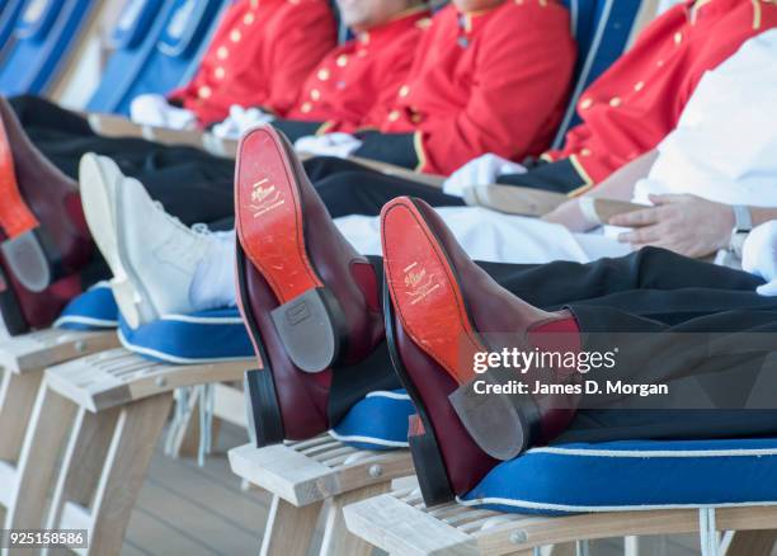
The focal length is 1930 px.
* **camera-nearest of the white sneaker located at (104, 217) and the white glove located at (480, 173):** The white sneaker.
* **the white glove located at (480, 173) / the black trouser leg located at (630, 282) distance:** 1.1 metres.
